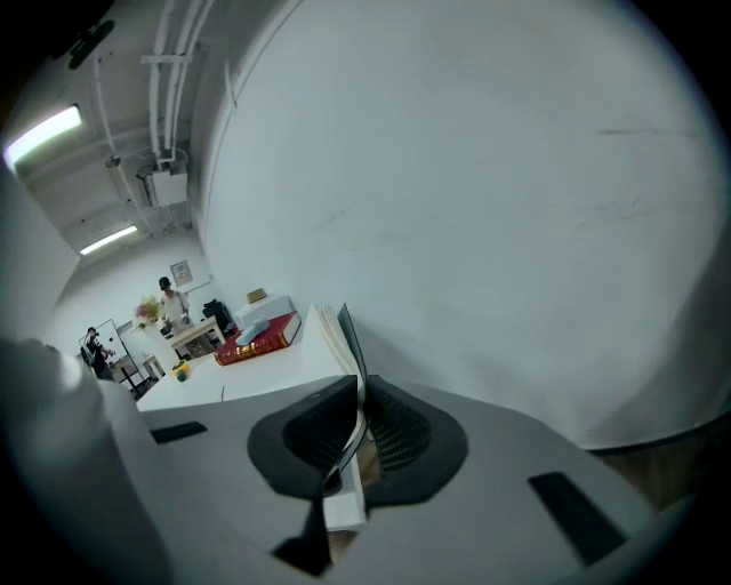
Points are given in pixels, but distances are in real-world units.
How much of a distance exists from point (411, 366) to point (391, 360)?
0.084 meters

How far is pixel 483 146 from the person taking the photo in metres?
0.235

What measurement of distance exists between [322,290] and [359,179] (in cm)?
45.5

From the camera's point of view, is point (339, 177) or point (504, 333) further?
point (339, 177)

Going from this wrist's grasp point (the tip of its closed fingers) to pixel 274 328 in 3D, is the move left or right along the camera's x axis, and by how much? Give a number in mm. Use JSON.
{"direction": "left", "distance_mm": 268}

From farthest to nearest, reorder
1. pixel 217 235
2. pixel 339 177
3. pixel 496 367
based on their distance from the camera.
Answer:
pixel 217 235 → pixel 339 177 → pixel 496 367

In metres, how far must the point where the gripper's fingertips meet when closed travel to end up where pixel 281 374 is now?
0.310

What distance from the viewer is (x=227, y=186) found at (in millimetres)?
1019

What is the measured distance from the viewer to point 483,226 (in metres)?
0.301

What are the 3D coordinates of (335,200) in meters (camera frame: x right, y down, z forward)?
(-0.090, -0.281, 0.497)

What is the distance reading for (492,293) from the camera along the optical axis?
1.106 feet

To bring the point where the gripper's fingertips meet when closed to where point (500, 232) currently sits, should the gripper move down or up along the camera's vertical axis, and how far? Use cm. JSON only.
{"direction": "up", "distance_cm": 17.1}

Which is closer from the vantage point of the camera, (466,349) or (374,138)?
(374,138)

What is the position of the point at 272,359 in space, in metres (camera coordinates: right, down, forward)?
(-0.243, 0.180, 0.410)

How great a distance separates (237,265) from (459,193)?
6.237 feet

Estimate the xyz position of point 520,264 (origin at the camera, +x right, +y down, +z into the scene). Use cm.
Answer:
(31.9, -5.5, 28.2)

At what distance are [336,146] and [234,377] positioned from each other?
2.290ft

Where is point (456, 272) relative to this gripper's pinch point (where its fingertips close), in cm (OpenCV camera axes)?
(22.0, -9.7, 26.6)

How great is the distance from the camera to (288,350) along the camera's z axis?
433 mm

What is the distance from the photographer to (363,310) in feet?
1.999

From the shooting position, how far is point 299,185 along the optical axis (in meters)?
0.561

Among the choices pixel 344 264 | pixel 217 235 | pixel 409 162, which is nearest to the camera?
pixel 409 162

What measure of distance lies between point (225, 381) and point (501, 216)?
0.750m

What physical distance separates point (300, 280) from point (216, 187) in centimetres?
153.6

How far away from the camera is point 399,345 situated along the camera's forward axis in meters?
0.565

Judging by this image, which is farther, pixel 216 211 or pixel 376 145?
pixel 216 211

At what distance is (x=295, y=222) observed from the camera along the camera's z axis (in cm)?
65.9
